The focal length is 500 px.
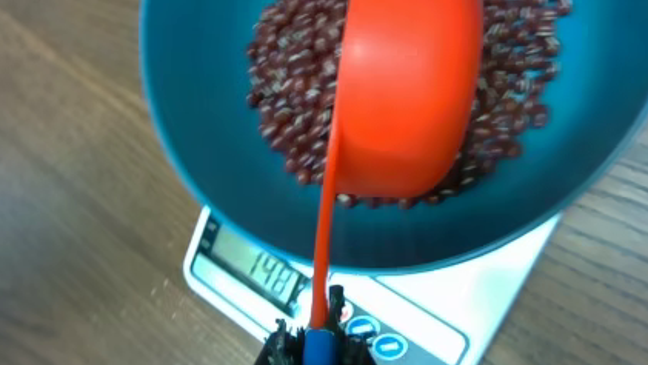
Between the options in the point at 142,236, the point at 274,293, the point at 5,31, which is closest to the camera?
the point at 274,293

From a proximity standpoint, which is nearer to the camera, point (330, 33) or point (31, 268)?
point (330, 33)

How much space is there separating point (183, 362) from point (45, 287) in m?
0.12

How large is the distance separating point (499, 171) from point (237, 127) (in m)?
0.10

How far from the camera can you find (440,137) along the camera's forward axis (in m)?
0.13

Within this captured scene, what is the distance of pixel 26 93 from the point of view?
0.36 meters

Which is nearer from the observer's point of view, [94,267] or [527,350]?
[527,350]

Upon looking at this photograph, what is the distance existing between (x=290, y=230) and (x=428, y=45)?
77mm

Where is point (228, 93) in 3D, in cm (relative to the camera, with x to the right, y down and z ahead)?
(-3.9, -3.7, 20.5)

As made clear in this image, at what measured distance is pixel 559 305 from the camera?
0.21 metres

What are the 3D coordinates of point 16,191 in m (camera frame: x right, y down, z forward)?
(-0.218, 0.006, 0.355)

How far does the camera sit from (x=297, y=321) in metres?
0.24

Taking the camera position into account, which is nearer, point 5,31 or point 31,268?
point 31,268

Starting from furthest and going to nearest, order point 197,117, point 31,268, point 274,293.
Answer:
point 31,268 > point 274,293 > point 197,117

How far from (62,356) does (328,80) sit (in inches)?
10.56

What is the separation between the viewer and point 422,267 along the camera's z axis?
134 millimetres

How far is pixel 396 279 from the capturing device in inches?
8.53

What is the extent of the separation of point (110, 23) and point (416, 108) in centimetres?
27.2

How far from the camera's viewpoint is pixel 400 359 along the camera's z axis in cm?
21.8

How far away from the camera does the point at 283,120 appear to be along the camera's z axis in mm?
200

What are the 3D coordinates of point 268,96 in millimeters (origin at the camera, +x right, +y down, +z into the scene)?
(-23, -36, 208)

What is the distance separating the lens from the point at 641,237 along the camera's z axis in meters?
0.20

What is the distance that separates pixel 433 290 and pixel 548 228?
0.172 feet
